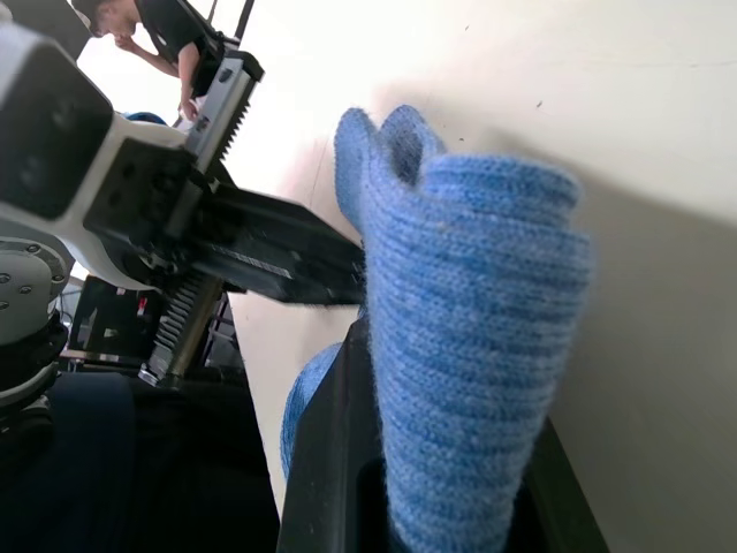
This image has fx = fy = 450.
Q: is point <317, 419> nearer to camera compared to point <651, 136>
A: yes
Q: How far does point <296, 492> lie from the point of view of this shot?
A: 5.9 centimeters
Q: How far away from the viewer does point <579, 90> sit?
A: 10.4 centimeters
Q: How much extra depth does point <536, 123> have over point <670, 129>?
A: 2.8 centimeters
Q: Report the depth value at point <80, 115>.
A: 12.5 centimeters
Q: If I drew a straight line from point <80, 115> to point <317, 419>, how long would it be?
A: 11.5 centimeters
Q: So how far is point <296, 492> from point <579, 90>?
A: 10.3 centimeters
